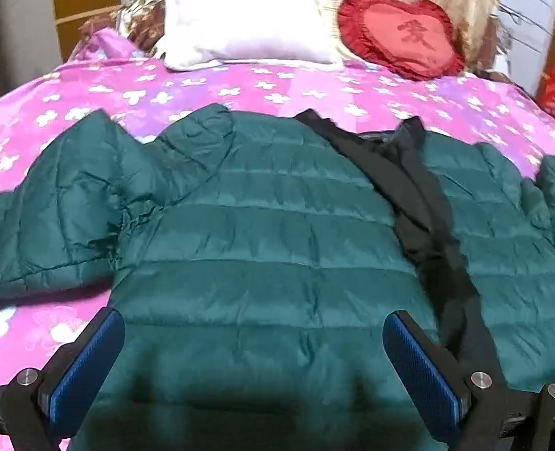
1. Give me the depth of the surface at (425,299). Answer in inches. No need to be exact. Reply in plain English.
The surface at (425,299) has a depth from the camera of 8 in.
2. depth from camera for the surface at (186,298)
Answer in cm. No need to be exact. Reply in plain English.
The depth of the surface at (186,298) is 17 cm.
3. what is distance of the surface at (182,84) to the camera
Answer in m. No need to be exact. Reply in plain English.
The depth of the surface at (182,84) is 0.50 m.
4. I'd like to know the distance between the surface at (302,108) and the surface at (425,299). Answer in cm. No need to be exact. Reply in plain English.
The distance from the surface at (302,108) to the surface at (425,299) is 35 cm.
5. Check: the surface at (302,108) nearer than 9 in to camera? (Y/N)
N
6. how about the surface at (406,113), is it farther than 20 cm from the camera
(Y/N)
Y
